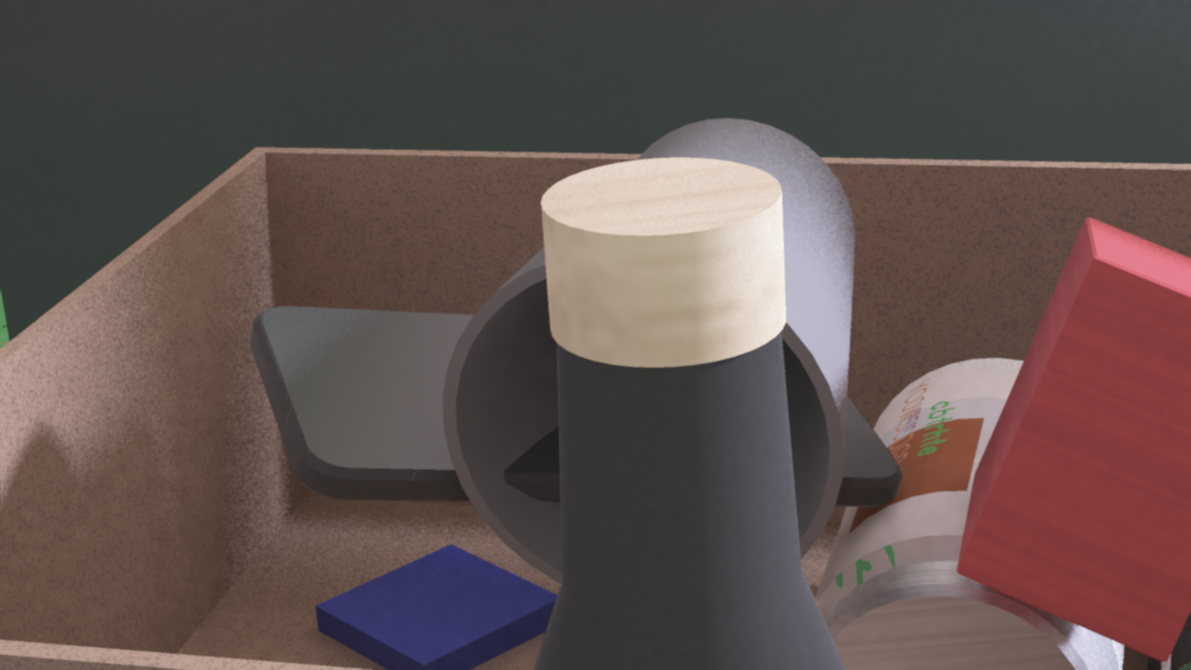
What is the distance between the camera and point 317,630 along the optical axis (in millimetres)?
652

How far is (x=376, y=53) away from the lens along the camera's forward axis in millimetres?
1066

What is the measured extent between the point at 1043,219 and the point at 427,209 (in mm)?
184

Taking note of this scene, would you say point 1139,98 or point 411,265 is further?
point 1139,98

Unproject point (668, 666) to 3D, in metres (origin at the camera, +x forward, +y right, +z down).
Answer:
(0.287, 0.009, 0.042)

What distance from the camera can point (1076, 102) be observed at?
1067mm

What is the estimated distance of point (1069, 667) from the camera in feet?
1.652

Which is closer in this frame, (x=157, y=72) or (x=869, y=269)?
(x=869, y=269)

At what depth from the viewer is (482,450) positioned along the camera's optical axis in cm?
50.1

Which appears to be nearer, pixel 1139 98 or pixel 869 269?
pixel 869 269

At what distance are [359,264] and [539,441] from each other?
0.632 feet

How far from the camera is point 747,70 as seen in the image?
3.493ft

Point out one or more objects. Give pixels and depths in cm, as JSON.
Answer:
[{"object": "tile", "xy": [437, 613], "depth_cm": 64.0}]

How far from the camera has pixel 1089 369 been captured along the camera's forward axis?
17.16 inches

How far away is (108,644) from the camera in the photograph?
0.603m

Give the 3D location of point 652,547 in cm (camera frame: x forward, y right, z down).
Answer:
(28.3, 0.7, 2.7)

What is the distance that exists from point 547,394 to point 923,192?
164 mm

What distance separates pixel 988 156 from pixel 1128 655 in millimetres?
499
